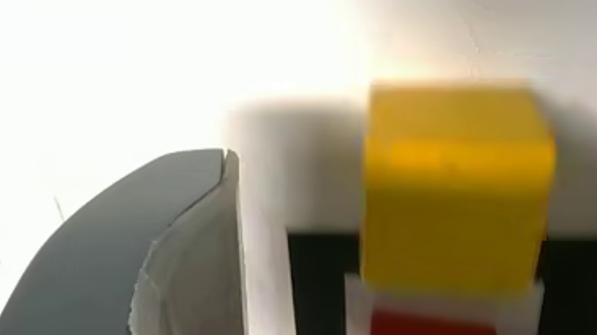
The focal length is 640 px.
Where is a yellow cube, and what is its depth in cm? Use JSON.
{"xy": [457, 161], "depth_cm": 14.1}
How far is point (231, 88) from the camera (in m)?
0.18
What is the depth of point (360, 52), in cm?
17.1
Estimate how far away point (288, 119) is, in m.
0.19
